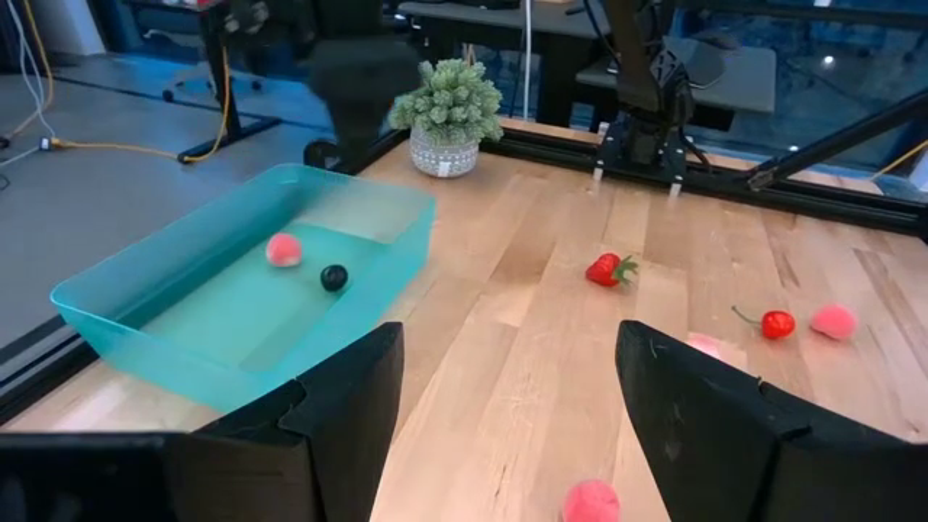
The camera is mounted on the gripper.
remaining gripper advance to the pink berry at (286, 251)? 333 millimetres.
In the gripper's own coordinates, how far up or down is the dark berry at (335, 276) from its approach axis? Down by 99 millimetres.
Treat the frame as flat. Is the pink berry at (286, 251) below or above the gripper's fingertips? Above.
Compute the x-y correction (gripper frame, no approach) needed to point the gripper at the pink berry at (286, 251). Left by 187 millimetres, then down by 86 millimetres.
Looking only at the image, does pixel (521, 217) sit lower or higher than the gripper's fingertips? Higher.
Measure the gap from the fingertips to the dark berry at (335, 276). 344 millimetres.
